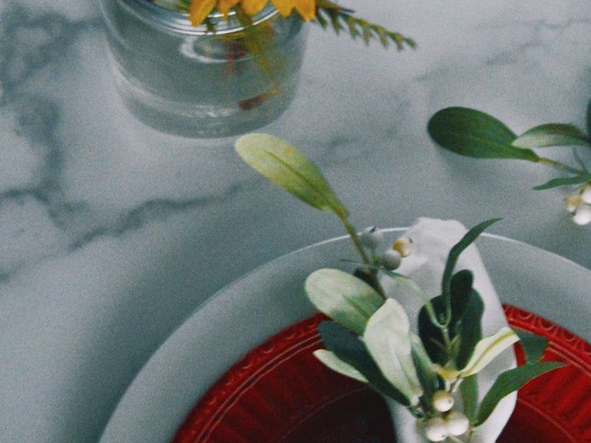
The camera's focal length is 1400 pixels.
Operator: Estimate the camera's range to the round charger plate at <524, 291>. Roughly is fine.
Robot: I'd say 693 mm.
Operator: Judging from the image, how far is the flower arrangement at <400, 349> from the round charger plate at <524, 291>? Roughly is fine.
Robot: My estimate is 107 mm.
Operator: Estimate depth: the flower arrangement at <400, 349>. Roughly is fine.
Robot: I'd estimate 612 mm.
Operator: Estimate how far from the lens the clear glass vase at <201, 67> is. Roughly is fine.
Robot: It's 651 mm away.
